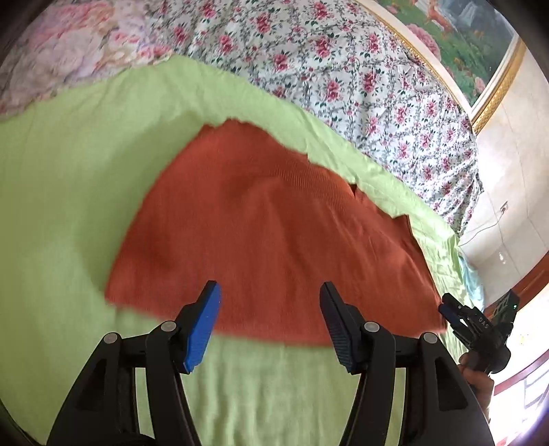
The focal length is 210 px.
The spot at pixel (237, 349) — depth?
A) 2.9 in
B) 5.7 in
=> B) 5.7 in
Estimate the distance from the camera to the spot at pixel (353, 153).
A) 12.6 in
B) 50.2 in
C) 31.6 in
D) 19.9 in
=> D) 19.9 in
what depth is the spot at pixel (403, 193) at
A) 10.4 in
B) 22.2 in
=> B) 22.2 in
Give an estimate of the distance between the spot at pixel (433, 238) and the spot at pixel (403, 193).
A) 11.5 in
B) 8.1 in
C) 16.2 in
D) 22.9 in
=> B) 8.1 in
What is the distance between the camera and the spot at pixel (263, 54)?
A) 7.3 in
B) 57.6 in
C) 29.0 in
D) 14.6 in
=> D) 14.6 in
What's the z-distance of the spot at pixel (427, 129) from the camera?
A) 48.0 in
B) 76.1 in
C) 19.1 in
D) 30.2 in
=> C) 19.1 in
